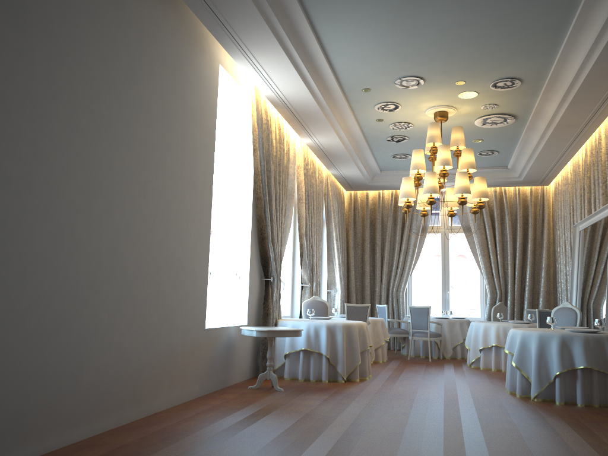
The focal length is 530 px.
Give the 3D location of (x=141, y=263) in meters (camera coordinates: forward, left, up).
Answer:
(4.89, 1.51, -0.33)

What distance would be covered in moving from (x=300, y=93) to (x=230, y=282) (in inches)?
114

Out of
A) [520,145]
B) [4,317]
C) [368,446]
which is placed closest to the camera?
[4,317]

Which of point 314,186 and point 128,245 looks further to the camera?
point 314,186

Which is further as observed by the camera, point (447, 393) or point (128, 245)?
point (447, 393)

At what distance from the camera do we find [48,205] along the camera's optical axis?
3.76 m

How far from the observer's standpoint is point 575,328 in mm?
6722

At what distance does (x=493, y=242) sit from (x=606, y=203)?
425 cm

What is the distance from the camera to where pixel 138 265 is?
4.85 meters

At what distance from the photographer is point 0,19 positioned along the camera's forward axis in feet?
11.0

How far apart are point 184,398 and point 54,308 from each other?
231 centimetres

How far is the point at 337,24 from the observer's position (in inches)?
241

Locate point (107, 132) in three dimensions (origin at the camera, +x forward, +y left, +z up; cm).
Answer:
(442, 165, 80)

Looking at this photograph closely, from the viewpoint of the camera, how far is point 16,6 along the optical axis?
349 centimetres

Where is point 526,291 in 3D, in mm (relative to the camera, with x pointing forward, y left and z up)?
(12440, -5253, -1494)

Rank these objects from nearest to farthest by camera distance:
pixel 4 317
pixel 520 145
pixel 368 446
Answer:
pixel 4 317
pixel 368 446
pixel 520 145

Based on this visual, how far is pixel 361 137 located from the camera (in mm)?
10098

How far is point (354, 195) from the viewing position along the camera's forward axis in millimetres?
14065

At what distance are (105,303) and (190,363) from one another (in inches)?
68.4

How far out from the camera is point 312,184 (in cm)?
1052

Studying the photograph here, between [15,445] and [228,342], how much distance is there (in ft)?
11.5

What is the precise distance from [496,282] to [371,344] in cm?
576

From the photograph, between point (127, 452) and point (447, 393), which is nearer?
point (127, 452)
